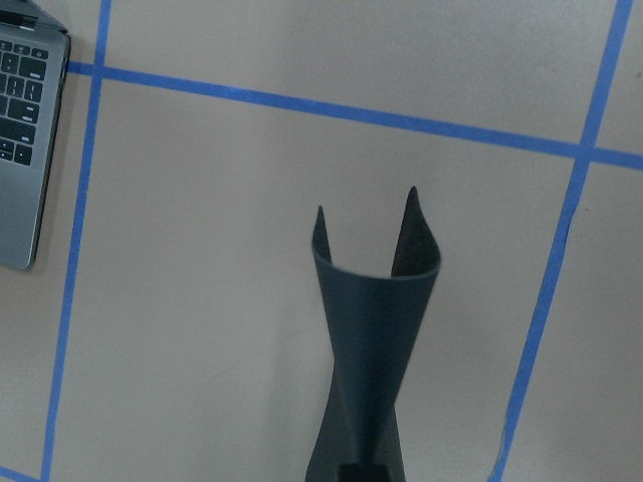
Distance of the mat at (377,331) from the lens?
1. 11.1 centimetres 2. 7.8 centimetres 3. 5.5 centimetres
1

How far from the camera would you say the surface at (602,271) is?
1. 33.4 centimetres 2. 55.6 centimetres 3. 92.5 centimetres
1

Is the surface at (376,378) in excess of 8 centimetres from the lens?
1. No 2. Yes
2

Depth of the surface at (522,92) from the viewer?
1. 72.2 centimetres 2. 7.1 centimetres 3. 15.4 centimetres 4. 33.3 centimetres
4

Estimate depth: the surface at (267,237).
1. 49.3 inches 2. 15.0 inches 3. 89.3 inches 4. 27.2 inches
2

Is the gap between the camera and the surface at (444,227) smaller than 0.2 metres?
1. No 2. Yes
1

